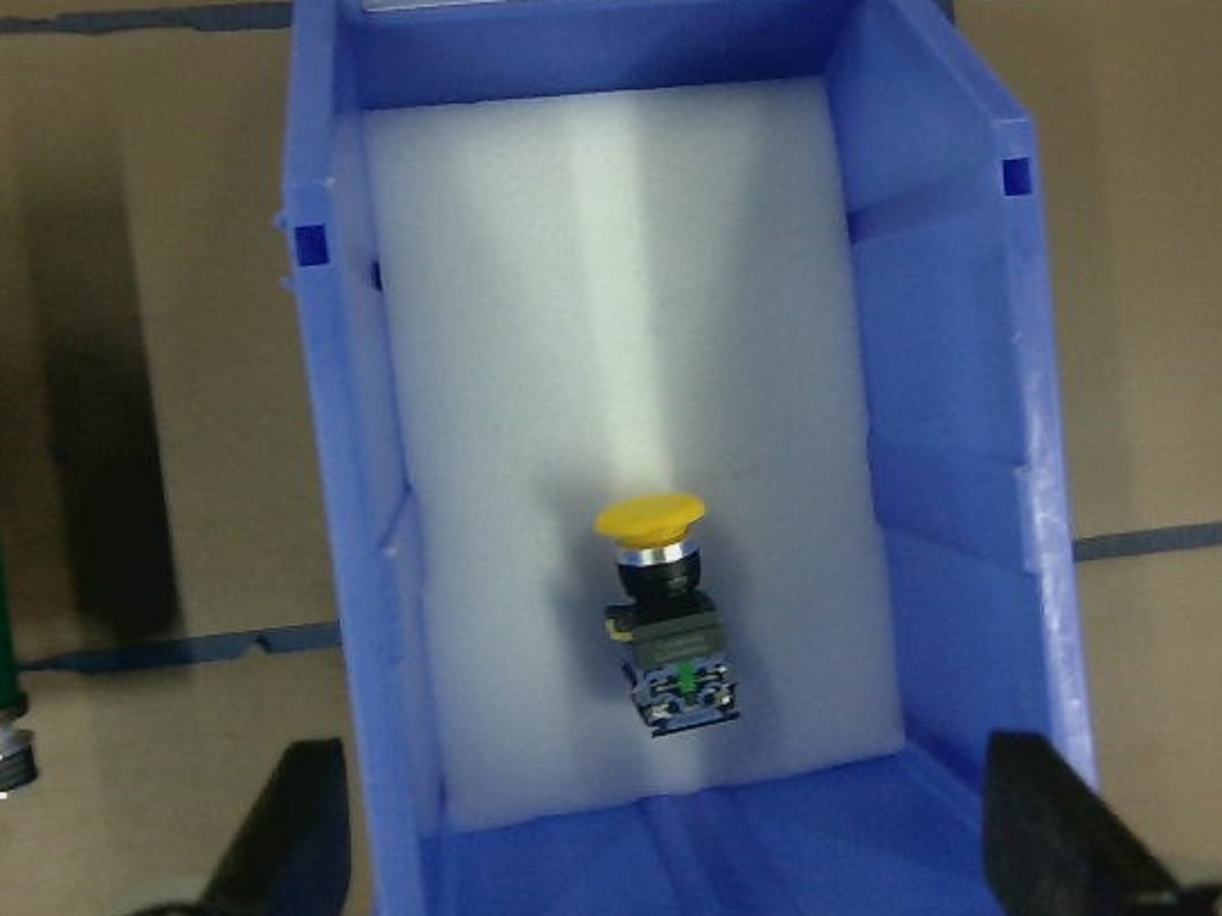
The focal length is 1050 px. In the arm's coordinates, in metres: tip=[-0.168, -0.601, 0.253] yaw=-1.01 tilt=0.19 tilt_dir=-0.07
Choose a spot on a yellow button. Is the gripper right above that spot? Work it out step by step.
Yellow button: at (640, 521)
Where the gripper would land: (549, 570)
Gap right in the picture: about 0.029 m
Gap up in the picture: about 0.020 m
Picture right, in the arm's axes = (cos(yaw), sin(yaw)) = (cos(-1.01), sin(-1.01)) = (0.532, -0.847)
Picture up, in the arm's axes = (-sin(yaw), cos(yaw)) = (0.847, 0.532)
Move = gap right * picture right + gap up * picture up = 0.029 * (0.532, -0.847) + 0.020 * (0.847, 0.532) = (0.032, -0.014) m
Goal = tip + move = (-0.168, -0.601) + (0.032, -0.014) = (-0.136, -0.615) m
Distance to move = sqrt(0.032^2 + (-0.014)^2) = 0.035 m
Lined up (within 0.02 m)? 0.035 >= 0.02, so no
